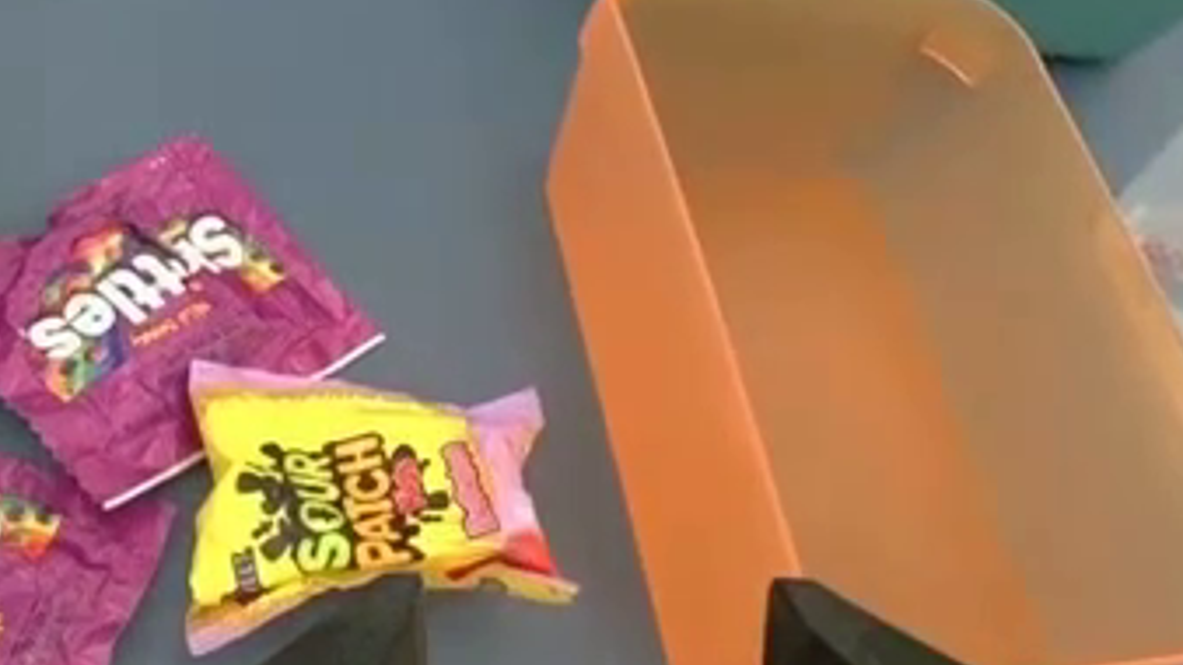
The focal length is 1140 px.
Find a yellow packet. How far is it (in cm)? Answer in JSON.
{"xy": [365, 505], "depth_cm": 22.9}
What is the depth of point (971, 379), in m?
0.31
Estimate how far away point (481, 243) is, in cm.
30.0
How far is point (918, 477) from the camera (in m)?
0.31
